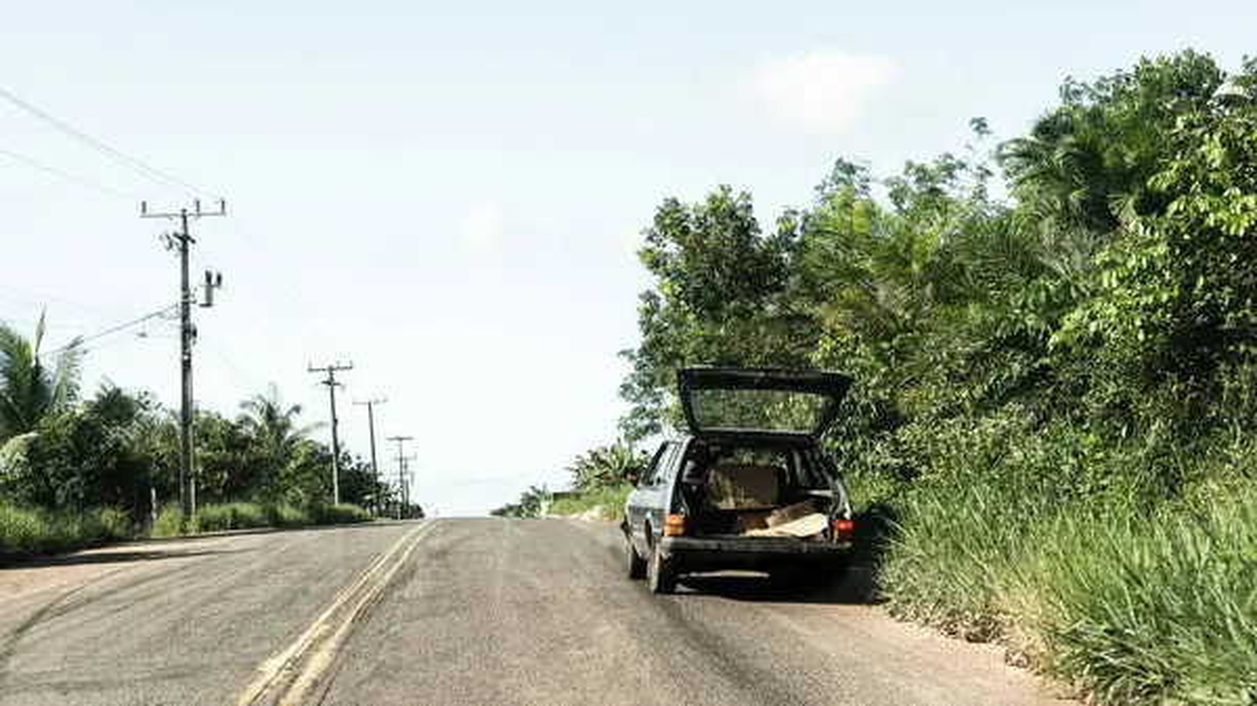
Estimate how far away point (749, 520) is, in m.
13.195
